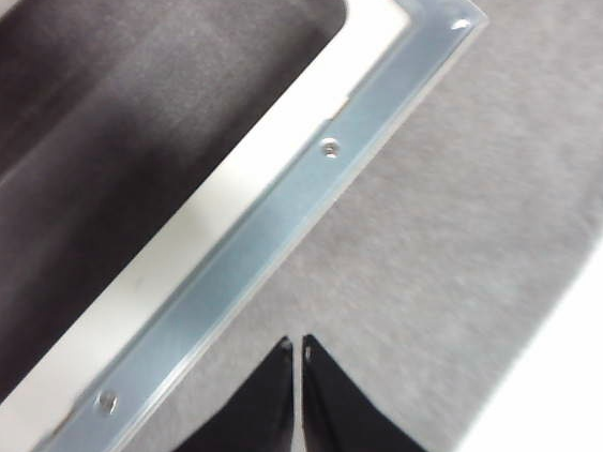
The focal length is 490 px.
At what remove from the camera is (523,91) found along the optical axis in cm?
25.6

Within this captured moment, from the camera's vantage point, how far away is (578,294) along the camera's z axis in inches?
9.94

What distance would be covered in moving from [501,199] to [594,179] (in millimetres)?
56

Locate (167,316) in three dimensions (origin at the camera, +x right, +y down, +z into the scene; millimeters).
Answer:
(-47, 32, 172)

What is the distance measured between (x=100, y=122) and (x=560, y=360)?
0.250 metres

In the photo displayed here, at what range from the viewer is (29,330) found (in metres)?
0.203

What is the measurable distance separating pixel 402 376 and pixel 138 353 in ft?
0.411

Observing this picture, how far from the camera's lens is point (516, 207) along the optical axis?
0.821 ft

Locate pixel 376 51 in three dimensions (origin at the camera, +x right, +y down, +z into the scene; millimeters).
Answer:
(30, -70, 197)

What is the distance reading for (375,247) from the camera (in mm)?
235

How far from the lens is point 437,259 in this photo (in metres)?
0.240

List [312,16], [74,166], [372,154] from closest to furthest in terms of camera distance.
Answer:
[372,154] < [74,166] < [312,16]

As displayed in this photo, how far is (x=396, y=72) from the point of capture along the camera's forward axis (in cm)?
19.7

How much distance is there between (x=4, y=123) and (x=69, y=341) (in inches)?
4.06

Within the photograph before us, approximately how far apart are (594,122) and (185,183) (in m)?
0.216

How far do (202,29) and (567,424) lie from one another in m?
0.263

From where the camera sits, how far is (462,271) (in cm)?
24.2

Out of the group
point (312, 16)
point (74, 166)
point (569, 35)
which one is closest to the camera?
point (74, 166)

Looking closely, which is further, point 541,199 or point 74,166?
point 541,199

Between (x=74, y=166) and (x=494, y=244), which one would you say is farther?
(x=494, y=244)

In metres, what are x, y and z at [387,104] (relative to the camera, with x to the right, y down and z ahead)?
(0.034, -0.048, 0.194)

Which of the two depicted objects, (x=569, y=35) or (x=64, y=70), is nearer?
(x=64, y=70)

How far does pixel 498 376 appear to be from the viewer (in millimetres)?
241
